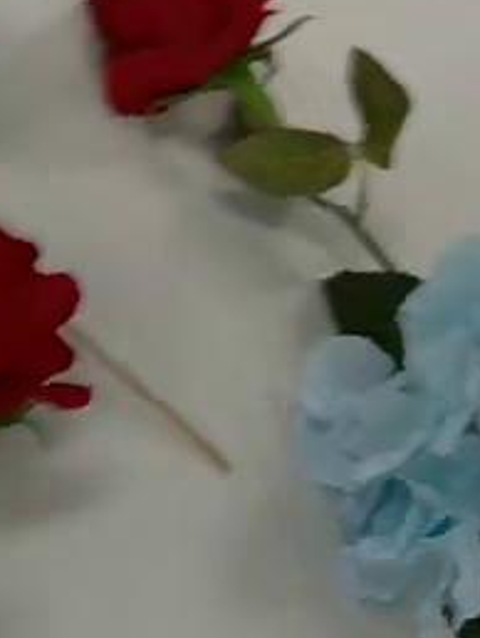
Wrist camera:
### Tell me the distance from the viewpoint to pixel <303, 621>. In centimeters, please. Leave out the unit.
37.1

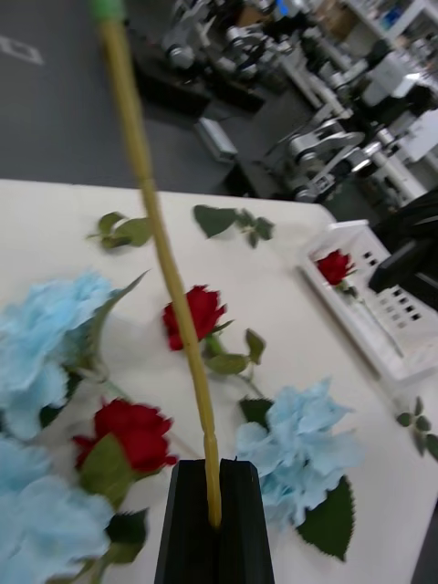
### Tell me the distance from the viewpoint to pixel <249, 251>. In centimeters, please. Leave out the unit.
74.0

